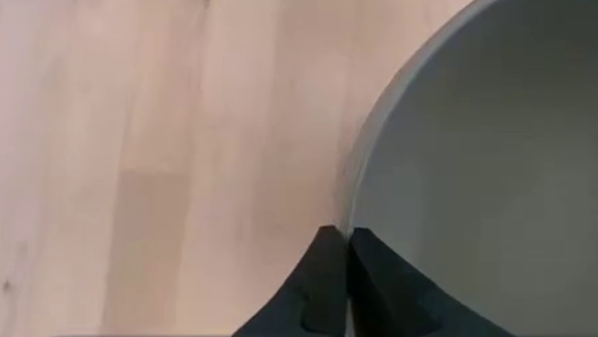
Operator: Please give distance of the point at (152, 114) from the point at (570, 122). (in millimeters) Number only.
Robot: 244
Operator: If you measured from the camera, would the point at (35, 161) or the point at (581, 196) be closer?
Robot: point at (581, 196)
Operator: how far away is the point at (152, 114) from the camera in this shot
(in millimeters) Number only.
Robot: 296
Operator: Could you check if the point at (570, 122) is closer to the camera than 300 millimeters?
Robot: yes
Operator: How far are the point at (35, 161) and the point at (160, 34) from each other, in millimeters? Number only.
Robot: 120
Operator: depth from camera for the point at (160, 34)
(in millimeters) Number only.
Robot: 299
